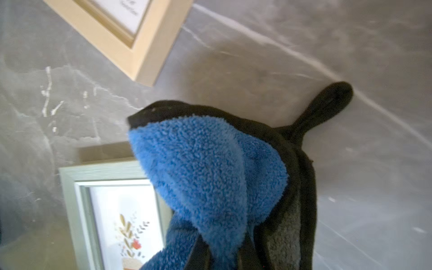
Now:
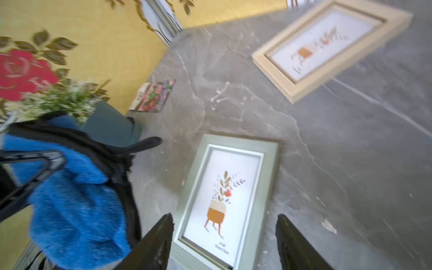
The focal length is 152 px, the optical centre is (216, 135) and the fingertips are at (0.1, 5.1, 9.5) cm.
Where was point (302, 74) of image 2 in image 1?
[139, 12]
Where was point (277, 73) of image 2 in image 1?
[96, 27]
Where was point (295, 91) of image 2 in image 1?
[136, 65]
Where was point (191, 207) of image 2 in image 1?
out of view
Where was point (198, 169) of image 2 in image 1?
[81, 225]
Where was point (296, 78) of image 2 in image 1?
[133, 28]
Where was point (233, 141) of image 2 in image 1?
[106, 171]
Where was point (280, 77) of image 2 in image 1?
[102, 41]
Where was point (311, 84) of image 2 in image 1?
[156, 39]
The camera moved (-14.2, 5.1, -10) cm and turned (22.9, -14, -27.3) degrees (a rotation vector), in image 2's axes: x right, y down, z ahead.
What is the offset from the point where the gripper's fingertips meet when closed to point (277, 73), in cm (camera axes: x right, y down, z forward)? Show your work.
Match in image 1: (96, 27)
Lens distortion: small
Without the rotation = (96, 27) rotated by (-22.9, 14, 27.3) degrees = (194, 84)
Disparity in x = 194 - 277 = -83 px
Pixels from centre = 194 - 216 = -22 px
Depth = (focal length · move right - pixels from centre · move ahead) / disparity = (152 · (-14.2) - (-22) · (-10)) / (-83) = (-2158.4 - 220) / (-83) = -2378.4 / (-83) = 28.7 cm
Right of the camera ≈ 11.5 cm
Down from the camera ≈ -11.0 cm
Offset = (right, down, depth) - fingertips = (11.5, -11.0, 28.7) - (0.1, 5.1, 9.5) = (11.4, -16.1, 19.2) cm
If I closed now, would that point be between the fingertips? no
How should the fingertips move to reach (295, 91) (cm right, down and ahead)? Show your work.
Match in image 1: (136, 65)
Lens distortion: small
Without the rotation = (136, 65) rotated by (-22.9, 14, 27.3) degrees = (204, 115)
Disparity in x = 204 - 295 = -91 px
Pixels from centre = 204 - 216 = -12 px
Depth = (focal length · move right - pixels from centre · move ahead) / disparity = (152 · (-14.2) - (-12) · (-10)) / (-91) = (-2158.4 - 120) / (-91) = -2278.4 / (-91) = 25.0 cm
Right of the camera ≈ 13.0 cm
Down from the camera ≈ -6.8 cm
Offset = (right, down, depth) - fingertips = (13.0, -6.8, 25.0) - (0.1, 5.1, 9.5) = (12.9, -11.9, 15.5) cm
If I closed now, would that point be between the fingertips? no
